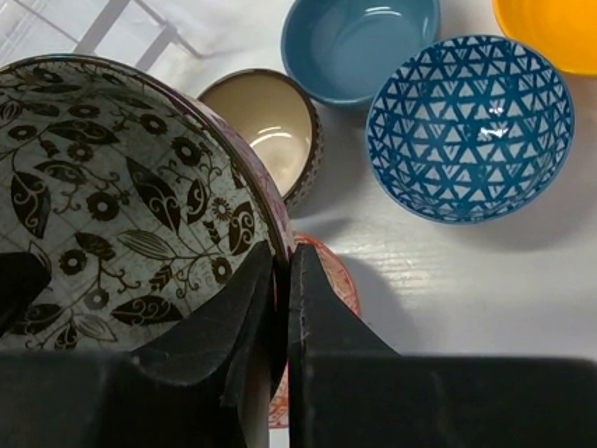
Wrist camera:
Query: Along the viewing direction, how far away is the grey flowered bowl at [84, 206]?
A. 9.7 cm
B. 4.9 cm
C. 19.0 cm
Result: C.
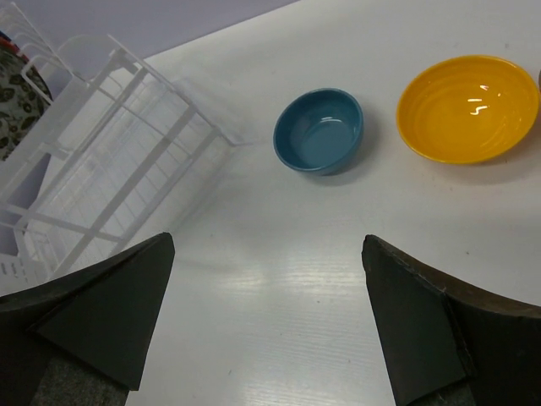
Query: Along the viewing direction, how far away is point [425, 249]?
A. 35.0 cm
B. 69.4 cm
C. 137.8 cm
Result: A.
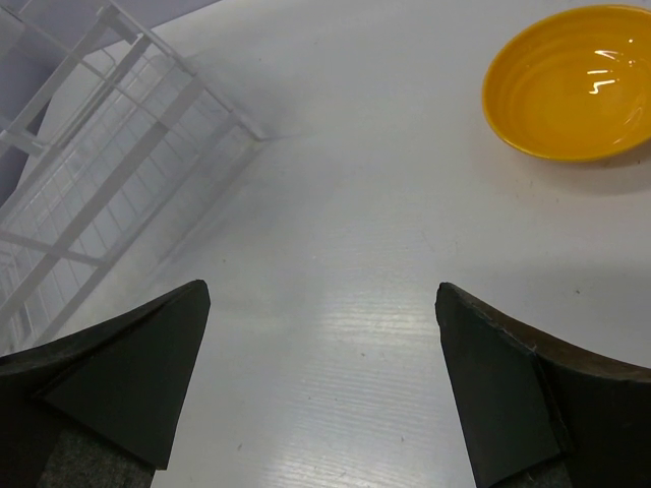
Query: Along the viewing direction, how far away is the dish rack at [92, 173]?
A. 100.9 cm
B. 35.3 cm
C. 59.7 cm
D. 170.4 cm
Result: C.
